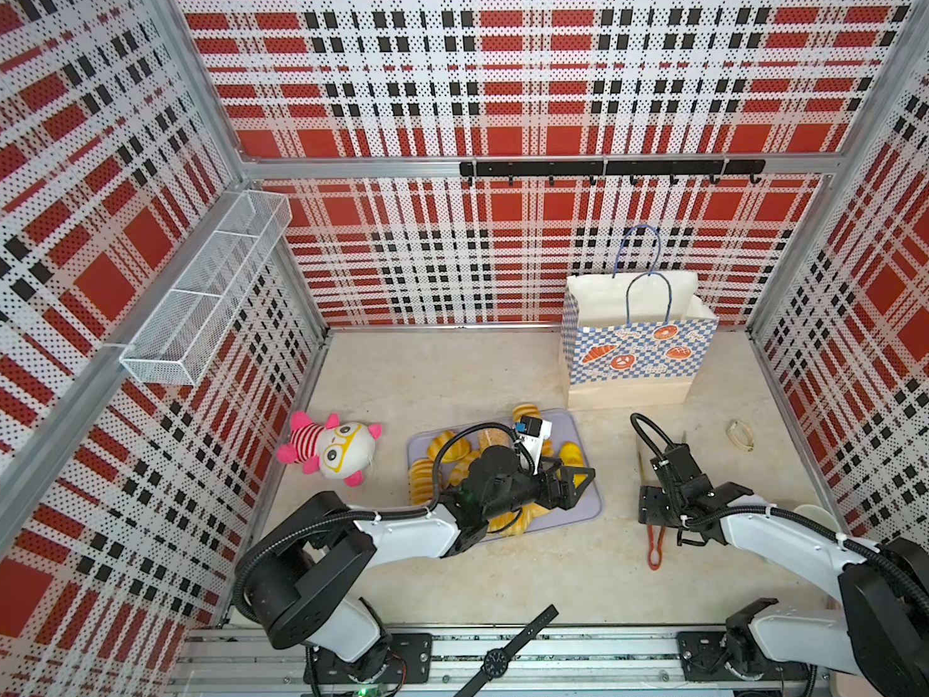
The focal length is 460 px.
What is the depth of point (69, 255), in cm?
58.3
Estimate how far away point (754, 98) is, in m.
0.834
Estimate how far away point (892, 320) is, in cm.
82.1
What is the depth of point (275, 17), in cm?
73.8
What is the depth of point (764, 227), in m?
1.043
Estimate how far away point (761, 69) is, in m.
0.796
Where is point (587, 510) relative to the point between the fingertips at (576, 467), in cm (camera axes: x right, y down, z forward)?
3.2, 10.2, 8.6
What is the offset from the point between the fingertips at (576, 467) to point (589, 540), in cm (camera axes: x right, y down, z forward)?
3.2, 15.0, 5.5
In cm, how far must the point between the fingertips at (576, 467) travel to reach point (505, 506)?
16.6
